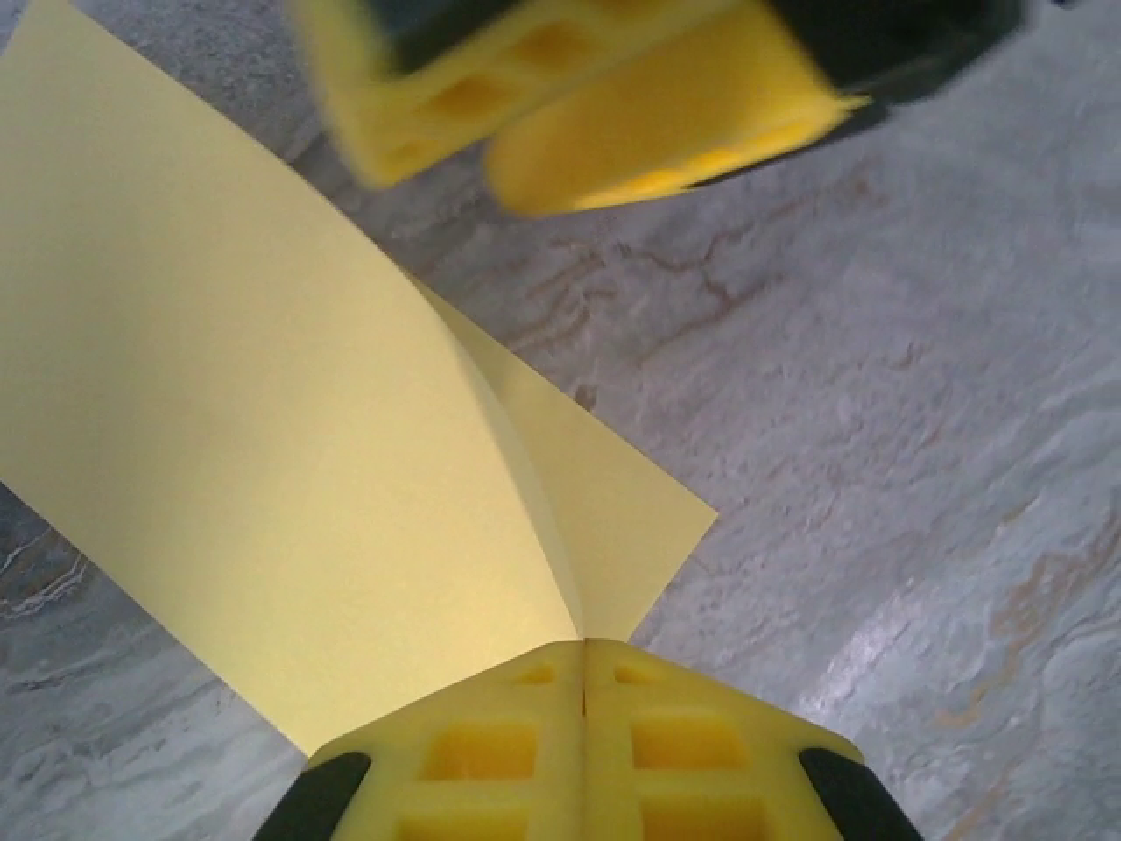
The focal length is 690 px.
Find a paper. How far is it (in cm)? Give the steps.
Position in the image: (356, 515)
Edge pixels: (118, 581), (383, 254)
Size in pixels = √((383 − 118)² + (581 − 254)²) = 421 px
Actual size ≈ 9.9 cm
Depth = focal length × actual size ÷ size in pixels = 690 × 9.9 ÷ 421 = 16.2 cm
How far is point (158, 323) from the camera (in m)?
0.167
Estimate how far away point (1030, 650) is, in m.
0.168
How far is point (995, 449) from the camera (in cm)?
17.7
